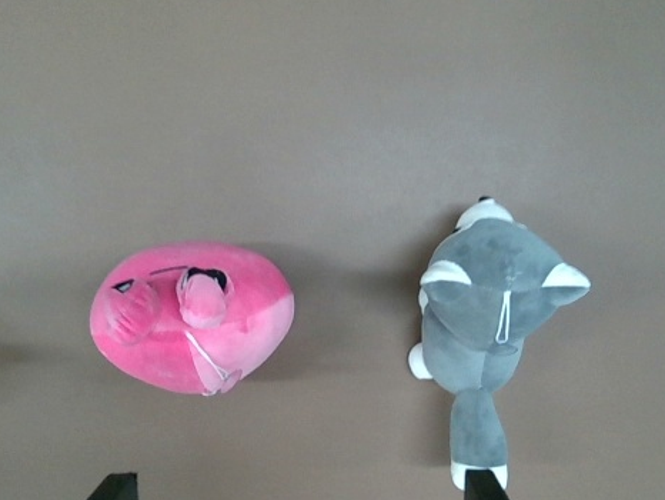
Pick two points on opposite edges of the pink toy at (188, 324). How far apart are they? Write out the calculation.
Actual size ~ 13.7 cm
Endpoints: (170, 389), (212, 243)
Apparent size = sqrt((212 - 170)**2 + (389 - 243)**2) = 152 px
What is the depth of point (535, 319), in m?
0.47
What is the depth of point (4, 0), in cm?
57.2
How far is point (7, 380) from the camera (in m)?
0.62
